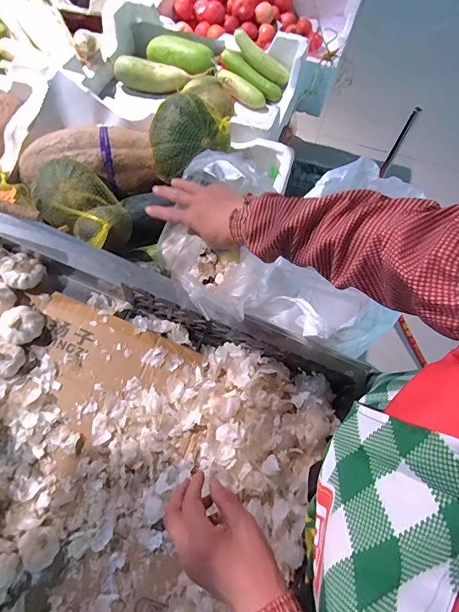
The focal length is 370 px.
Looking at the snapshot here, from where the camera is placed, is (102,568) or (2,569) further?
(102,568)

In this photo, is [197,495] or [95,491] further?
[95,491]

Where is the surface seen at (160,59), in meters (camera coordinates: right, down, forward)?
(-0.203, -0.729, 1.084)

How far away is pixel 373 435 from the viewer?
0.806 feet

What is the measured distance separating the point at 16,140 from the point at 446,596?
3.365 feet

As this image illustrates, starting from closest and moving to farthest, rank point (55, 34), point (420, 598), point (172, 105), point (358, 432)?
point (420, 598) < point (358, 432) < point (172, 105) < point (55, 34)

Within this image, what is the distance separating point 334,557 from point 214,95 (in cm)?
99.8

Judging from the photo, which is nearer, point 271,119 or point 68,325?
point 68,325

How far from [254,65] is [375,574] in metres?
1.193

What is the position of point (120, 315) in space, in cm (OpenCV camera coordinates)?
(-18.2, 1.6, 61.4)

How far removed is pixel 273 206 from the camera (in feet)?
1.420

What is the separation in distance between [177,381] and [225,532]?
26.6cm

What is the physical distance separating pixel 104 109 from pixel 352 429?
0.926 m

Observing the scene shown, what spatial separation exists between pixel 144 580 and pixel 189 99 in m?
0.810

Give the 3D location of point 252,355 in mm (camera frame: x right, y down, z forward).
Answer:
(38, 79, 593)

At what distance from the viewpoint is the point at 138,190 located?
807 millimetres

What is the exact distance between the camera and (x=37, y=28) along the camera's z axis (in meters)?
1.052

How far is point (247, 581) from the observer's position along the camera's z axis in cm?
32.3

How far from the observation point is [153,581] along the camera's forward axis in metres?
0.503

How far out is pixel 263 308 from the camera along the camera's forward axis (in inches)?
27.03

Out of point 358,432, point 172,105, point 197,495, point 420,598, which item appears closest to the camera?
point 420,598

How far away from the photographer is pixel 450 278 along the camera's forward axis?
293 mm

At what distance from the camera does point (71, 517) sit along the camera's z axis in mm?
504
